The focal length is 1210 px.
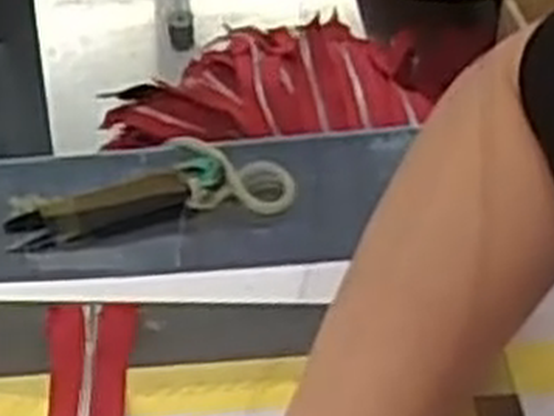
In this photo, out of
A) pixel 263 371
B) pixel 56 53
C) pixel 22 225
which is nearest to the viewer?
pixel 263 371

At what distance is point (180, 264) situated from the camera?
54.0 cm

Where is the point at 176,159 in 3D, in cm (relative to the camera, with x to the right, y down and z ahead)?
(-4.8, -2.3, 57.4)

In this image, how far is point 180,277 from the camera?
1.745 ft

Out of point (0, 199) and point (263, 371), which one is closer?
point (263, 371)

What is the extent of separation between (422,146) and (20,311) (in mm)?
186

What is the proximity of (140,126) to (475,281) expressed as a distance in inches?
19.20

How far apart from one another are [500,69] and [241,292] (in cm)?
14.5

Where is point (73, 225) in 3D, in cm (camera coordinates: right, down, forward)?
(-9.4, 0.8, 55.3)

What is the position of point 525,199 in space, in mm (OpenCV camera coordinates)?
(90, -3, 456)

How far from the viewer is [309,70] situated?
86.0 centimetres

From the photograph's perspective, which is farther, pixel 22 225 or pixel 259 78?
pixel 259 78

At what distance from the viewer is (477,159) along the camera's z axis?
0.460 metres

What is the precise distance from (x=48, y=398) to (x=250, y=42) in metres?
0.470

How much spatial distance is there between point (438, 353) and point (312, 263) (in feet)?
0.354

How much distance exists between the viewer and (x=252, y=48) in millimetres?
900

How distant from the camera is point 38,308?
521mm

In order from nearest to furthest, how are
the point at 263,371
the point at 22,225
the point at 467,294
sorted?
the point at 467,294, the point at 263,371, the point at 22,225

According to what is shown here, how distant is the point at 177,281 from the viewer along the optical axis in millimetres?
531

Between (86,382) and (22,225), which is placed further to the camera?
(22,225)

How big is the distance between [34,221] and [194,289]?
8.6 cm

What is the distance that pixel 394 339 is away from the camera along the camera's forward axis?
0.446 m

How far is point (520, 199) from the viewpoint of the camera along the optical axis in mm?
456
